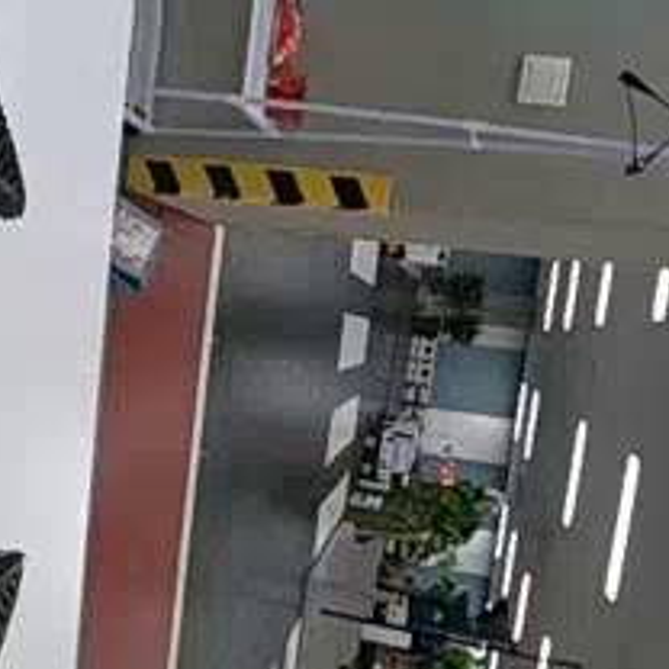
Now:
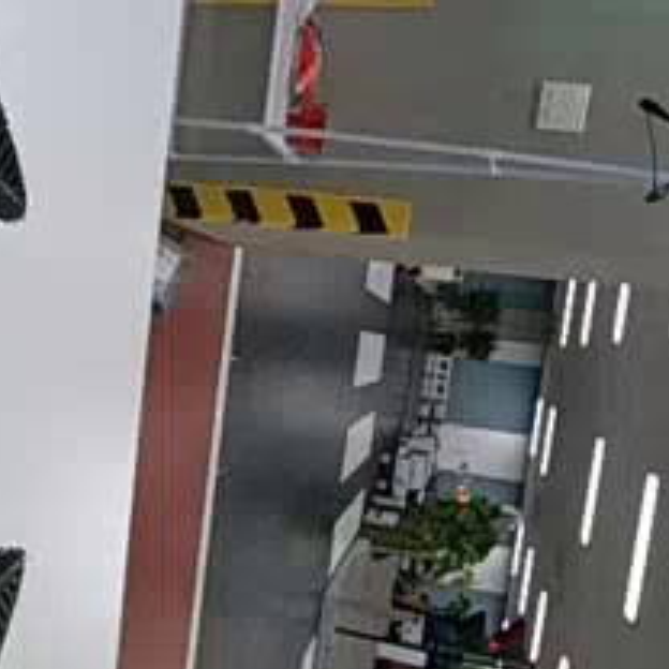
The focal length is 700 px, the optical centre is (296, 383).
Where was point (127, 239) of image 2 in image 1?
[81, 173]
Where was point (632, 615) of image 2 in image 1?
[612, 595]
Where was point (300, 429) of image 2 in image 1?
[284, 412]
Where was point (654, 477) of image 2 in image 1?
[635, 460]
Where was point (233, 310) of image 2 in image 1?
[214, 290]
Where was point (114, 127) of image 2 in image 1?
[64, 51]
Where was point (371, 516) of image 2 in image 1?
[356, 499]
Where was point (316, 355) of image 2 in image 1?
[300, 335]
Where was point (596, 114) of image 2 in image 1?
[577, 87]
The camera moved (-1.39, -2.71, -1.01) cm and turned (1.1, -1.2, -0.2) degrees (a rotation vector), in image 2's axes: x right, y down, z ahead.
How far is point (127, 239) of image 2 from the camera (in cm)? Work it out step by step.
Match in image 1: (81, 173)
Lens distortion: small
Corrected for the turn = (81, 173) rotated by (-1.1, 1.2, 0.2) degrees = (99, 188)
Disparity in y = 188 - 239 = -51 px
Pixels from centre = 188 - 383 = -195 px
Depth = (focal length * move down - pixels from centre * move ahead) / disparity = (700 * (-2.71) - (-195) * (-1.01)) / (-51) = (-1897 - 196.95) / (-51) = -2093.95 / (-51) = 41.1 cm
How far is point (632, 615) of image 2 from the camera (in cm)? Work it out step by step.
Match in image 1: (612, 595)
Lens distortion: small
Corrected for the turn = (612, 595) rotated by (-1.1, 1.2, 0.2) degrees = (631, 613)
Disparity in y = 613 - 615 = -2 px, too small to triangulate
Estimated depth ~ 573.2 cm
